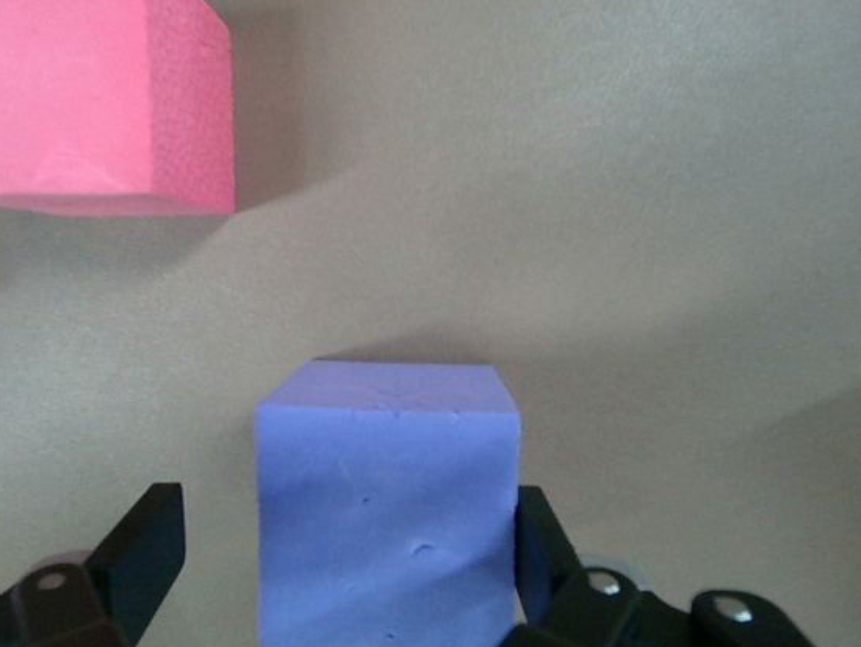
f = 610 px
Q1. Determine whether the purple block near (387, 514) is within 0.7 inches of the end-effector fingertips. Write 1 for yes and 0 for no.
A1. 0

